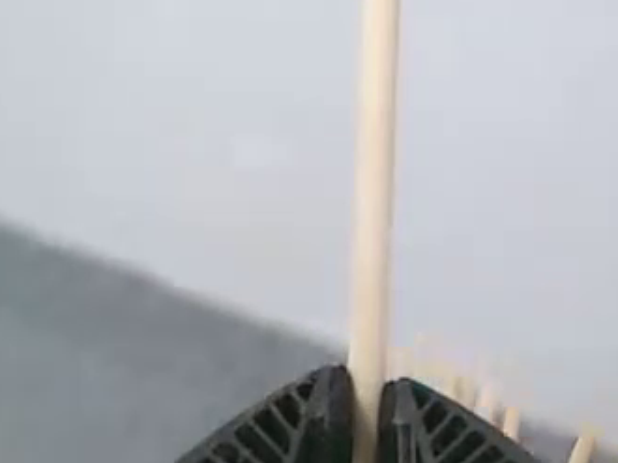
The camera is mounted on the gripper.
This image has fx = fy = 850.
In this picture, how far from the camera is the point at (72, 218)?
60.2 centimetres
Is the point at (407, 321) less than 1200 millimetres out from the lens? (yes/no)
Yes
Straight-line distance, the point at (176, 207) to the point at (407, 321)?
16.5 centimetres
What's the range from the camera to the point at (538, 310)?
48.8 centimetres
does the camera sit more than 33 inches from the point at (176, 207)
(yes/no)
No
